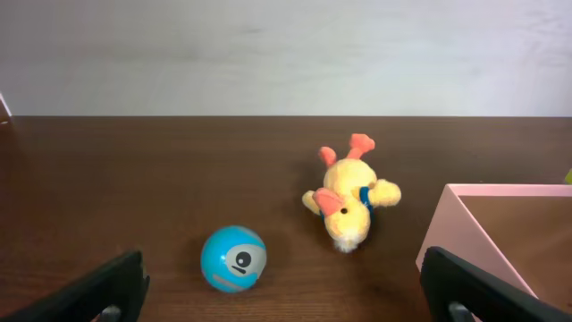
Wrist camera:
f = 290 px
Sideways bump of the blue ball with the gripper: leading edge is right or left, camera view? left
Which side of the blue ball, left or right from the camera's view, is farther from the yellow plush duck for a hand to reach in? left
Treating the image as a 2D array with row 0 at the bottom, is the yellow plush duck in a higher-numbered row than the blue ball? yes
